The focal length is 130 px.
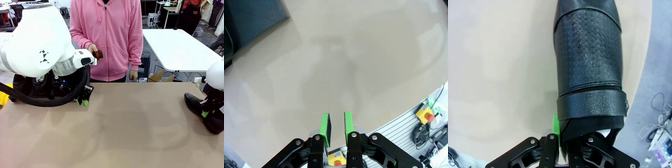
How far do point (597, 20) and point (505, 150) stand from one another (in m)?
0.32

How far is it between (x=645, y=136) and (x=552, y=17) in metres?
1.99

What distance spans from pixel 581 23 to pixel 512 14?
0.10 metres

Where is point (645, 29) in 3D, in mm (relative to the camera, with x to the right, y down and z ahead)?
(132, -88, 150)

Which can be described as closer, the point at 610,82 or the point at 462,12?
the point at 610,82

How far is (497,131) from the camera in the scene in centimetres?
23.6

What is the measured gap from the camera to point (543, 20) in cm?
15.1

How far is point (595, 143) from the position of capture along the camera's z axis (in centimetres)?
9.2

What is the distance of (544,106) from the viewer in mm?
207

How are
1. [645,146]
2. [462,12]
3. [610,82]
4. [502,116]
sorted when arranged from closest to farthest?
[610,82] < [462,12] < [502,116] < [645,146]

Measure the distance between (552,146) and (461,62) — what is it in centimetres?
20.8

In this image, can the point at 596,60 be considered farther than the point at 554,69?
No

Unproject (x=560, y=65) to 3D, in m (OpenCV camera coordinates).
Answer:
(0.000, -0.020, 0.117)

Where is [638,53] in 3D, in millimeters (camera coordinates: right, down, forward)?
(123, -52, 167)

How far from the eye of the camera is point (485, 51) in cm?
16.8

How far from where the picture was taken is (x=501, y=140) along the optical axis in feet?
0.81

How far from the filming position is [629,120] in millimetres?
1323

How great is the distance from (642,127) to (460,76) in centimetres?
184.3

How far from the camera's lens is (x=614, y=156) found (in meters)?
0.08

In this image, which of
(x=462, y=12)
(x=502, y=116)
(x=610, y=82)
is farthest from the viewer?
(x=502, y=116)

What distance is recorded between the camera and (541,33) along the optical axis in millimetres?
159

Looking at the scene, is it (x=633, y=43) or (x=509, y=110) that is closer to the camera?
(x=633, y=43)
